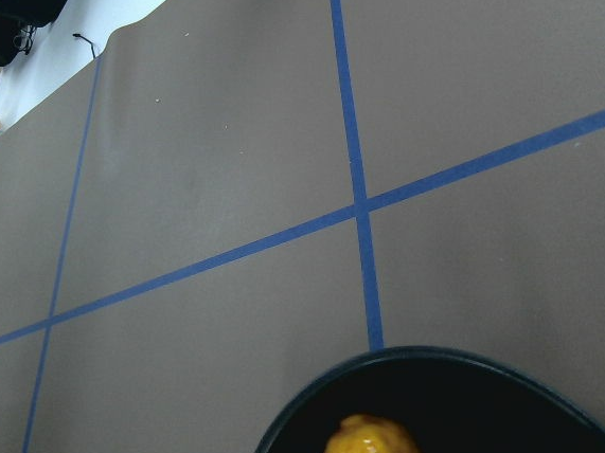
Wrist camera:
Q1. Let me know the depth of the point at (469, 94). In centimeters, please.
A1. Looks like 31.3 centimeters.

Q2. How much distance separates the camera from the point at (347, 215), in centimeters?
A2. Close to 33.7 centimeters.

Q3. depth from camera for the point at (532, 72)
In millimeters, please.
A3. That's 293 millimeters.

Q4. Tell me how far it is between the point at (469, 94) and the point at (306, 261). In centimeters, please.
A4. About 15.5 centimeters apart.

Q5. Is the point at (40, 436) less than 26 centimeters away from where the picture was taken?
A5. No

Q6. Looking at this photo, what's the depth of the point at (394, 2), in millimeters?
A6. Somewhere near 375 millimeters.

